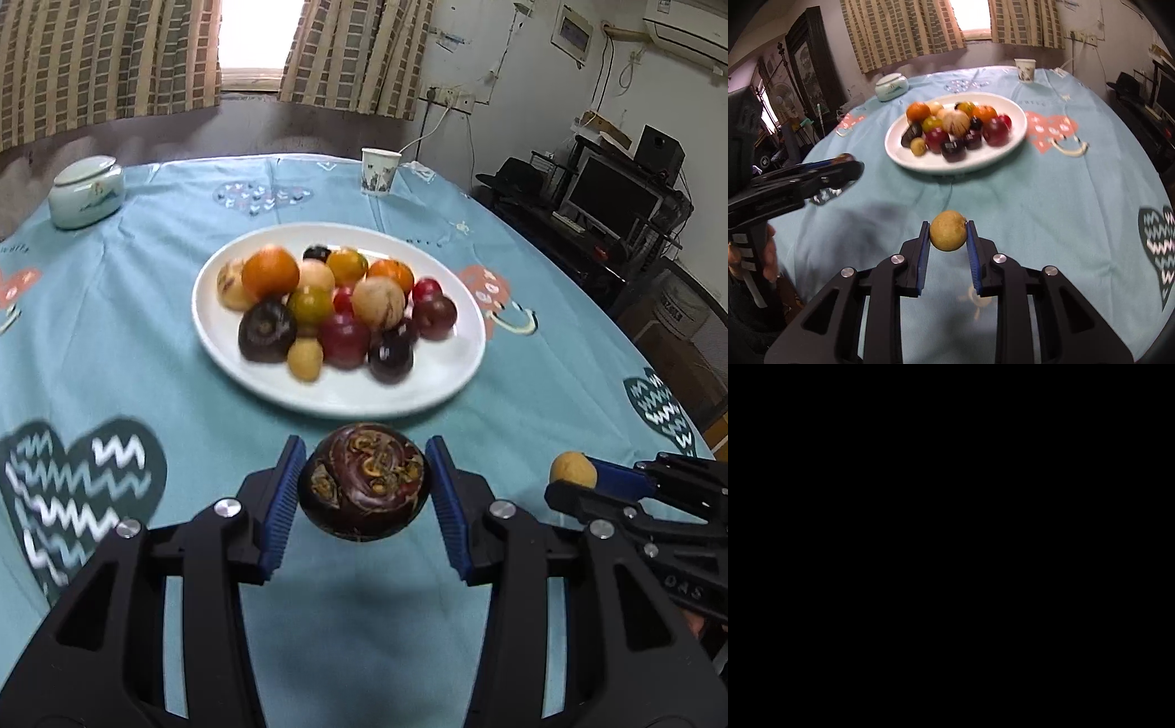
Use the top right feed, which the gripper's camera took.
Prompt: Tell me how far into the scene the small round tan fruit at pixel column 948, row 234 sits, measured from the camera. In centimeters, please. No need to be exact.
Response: 11 centimeters

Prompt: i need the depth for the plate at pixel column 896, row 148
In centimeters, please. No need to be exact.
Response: 29 centimeters

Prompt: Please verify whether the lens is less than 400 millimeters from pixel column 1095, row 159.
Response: yes

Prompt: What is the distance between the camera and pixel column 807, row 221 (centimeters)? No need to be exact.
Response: 24 centimeters

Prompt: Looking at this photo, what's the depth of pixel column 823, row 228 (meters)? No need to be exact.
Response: 0.22 meters

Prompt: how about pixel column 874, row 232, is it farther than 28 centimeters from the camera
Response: no

